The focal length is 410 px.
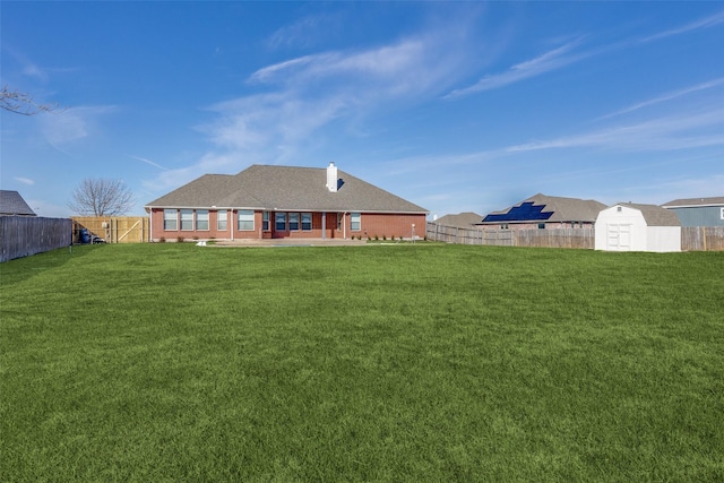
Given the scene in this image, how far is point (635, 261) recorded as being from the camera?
15.2 m

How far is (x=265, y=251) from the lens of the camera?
20500 millimetres

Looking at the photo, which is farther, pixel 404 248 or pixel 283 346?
pixel 404 248

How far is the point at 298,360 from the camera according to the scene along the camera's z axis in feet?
15.2

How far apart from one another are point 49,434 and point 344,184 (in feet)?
119

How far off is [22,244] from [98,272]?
9388mm

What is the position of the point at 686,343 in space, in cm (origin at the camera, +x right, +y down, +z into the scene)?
(416, 131, 524)

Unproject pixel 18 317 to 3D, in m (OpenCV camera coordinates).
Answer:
(-5.76, 1.27, 6.84)

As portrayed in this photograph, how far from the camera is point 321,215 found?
3553cm

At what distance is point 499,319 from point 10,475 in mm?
6011

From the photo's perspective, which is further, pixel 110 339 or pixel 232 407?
pixel 110 339

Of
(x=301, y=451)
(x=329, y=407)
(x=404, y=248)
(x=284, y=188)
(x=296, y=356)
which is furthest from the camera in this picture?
(x=284, y=188)

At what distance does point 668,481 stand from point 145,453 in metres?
3.39

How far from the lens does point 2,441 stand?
2.96 metres

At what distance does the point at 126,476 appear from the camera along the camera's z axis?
101 inches

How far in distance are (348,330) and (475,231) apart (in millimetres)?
30504

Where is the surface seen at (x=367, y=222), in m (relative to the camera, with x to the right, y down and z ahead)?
(0.46, -1.72, 36.47)

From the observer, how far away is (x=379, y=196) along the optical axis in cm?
3828

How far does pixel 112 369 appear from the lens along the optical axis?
4.37 m

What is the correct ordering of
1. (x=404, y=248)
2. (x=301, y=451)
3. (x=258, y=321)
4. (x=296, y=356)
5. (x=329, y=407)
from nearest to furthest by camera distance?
1. (x=301, y=451)
2. (x=329, y=407)
3. (x=296, y=356)
4. (x=258, y=321)
5. (x=404, y=248)

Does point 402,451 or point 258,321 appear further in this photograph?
point 258,321

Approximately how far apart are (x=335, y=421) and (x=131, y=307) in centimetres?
605

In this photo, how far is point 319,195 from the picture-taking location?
36.5 meters
